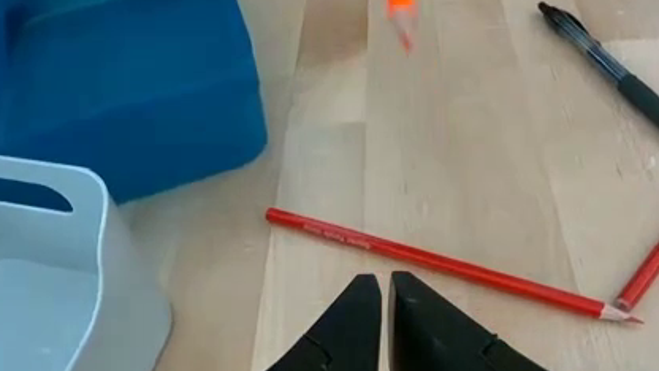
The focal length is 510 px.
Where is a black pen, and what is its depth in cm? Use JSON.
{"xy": [643, 99], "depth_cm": 27.3}
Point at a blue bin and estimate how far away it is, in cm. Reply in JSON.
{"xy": [81, 67], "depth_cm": 37.3}
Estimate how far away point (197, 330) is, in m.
0.234
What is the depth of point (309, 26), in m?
0.369
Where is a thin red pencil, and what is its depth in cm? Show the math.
Location: (514, 286)
Edges: (266, 212), (637, 321)
Size in the image = √((637 − 266)² + (321 − 212)²) = 387 px
Real size ≈ 17.3 cm
Distance from the camera = focal length × real size / size in the image = 510 × 17.3 / 387 = 22.8 cm
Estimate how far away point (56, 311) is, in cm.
24.7
